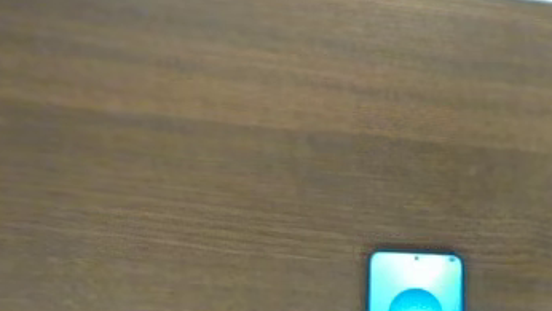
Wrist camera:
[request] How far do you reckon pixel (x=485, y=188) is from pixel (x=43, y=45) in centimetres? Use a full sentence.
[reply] Pixel (x=43, y=45) lies at a distance from pixel (x=485, y=188) of about 37.7 centimeters.
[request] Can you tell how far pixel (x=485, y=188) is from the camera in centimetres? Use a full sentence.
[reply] Pixel (x=485, y=188) has a depth from the camera of 41.3 centimeters.
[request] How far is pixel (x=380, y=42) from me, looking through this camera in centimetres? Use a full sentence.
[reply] The range from the camera to pixel (x=380, y=42) is 45.0 centimeters.
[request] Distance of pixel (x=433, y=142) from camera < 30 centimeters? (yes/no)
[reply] No
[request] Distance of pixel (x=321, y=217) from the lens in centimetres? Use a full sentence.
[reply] Along the camera's viewing axis, pixel (x=321, y=217) is 40.8 centimeters out.
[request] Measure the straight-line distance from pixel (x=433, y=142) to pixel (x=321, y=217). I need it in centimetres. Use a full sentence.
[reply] A straight line from pixel (x=433, y=142) to pixel (x=321, y=217) would be 11.4 centimeters long.
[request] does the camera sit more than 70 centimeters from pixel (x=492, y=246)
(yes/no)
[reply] No
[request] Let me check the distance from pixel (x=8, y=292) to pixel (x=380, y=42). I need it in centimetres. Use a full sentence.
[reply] The 3D distance between pixel (x=8, y=292) and pixel (x=380, y=42) comes to 34.8 centimeters.
